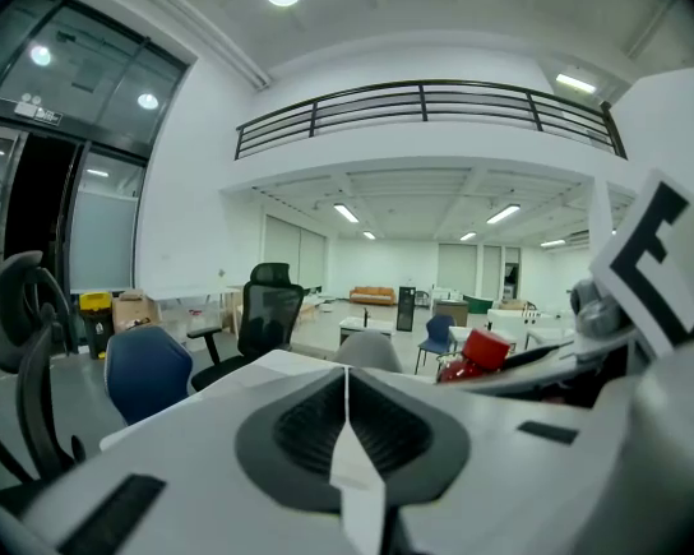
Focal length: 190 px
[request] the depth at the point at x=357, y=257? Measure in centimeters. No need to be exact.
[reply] 568 cm
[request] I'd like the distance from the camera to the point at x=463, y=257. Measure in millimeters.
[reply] 4745 mm
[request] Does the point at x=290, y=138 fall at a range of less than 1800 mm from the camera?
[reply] nope
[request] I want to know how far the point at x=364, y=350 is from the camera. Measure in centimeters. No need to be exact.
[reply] 94 cm
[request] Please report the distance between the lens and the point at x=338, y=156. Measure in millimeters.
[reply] 1965 mm
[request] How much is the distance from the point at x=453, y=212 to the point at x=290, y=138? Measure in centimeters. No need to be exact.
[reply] 332 cm
